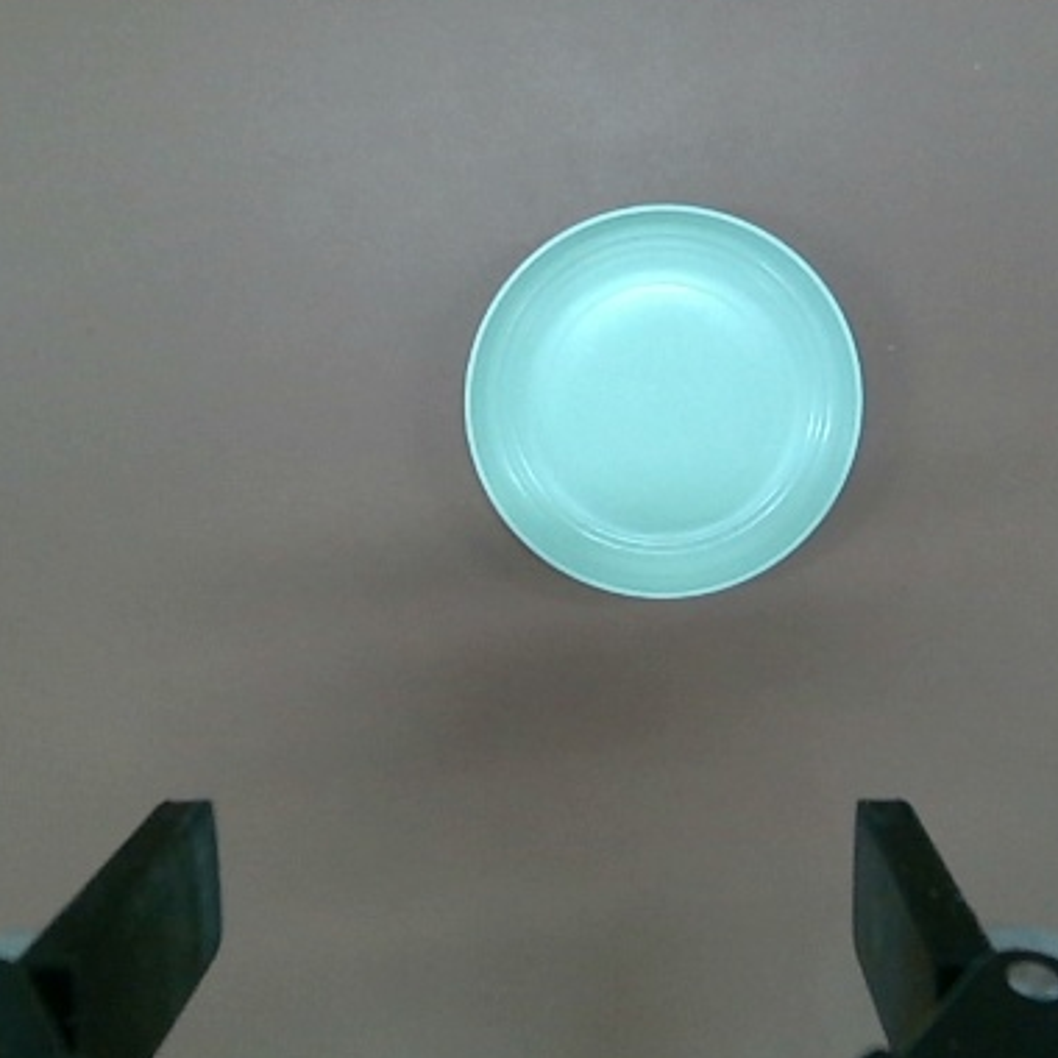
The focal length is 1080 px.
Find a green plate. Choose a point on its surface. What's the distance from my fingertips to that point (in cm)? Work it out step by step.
Where the fingertips would meet: at (539, 823), depth ≈ 16.4 cm
Green plate: at (664, 405), depth ≈ 55.7 cm
Ahead = object depth − fingertip depth = 55.7 − 16.4 = 39.3 cm
Right of the fingertips ≈ 4.0 cm
Down from the fingertips ≈ -6.8 cm
Distance = √(ahead² + right² + down²) = √(39.3² + 4.0² + (-6.8)²) = 40.1 cm
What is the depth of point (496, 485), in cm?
54.2
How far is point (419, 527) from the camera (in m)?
0.568
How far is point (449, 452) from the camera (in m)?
0.563
